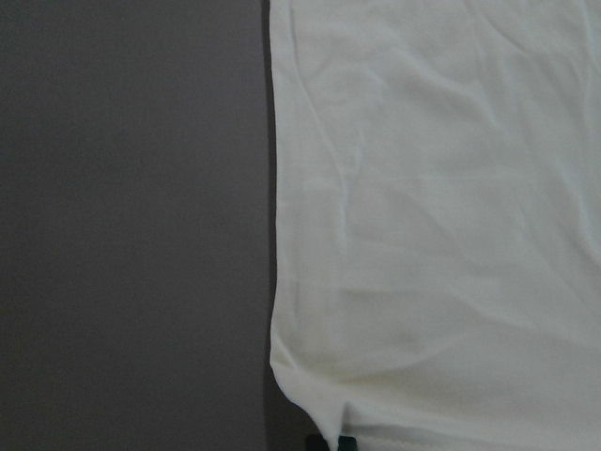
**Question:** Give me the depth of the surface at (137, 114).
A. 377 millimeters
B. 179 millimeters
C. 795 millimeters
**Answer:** B. 179 millimeters

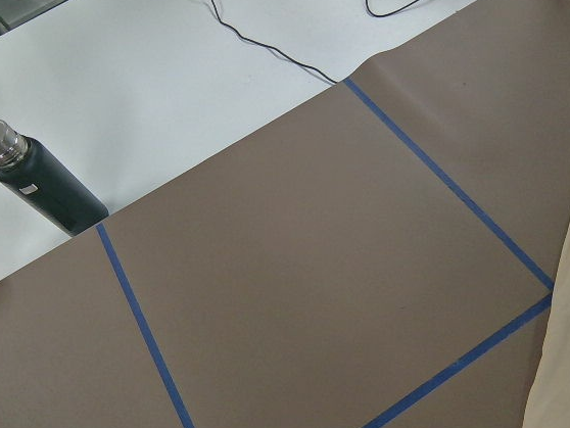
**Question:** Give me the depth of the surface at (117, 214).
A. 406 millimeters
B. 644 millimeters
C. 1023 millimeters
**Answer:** B. 644 millimeters

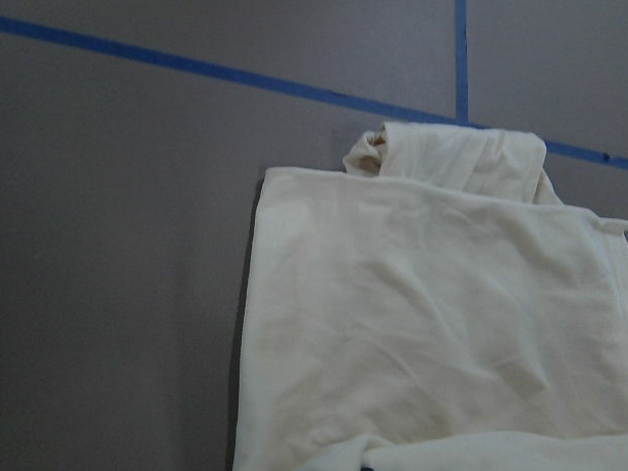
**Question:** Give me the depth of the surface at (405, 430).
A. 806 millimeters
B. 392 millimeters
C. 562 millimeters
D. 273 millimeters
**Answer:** D. 273 millimeters

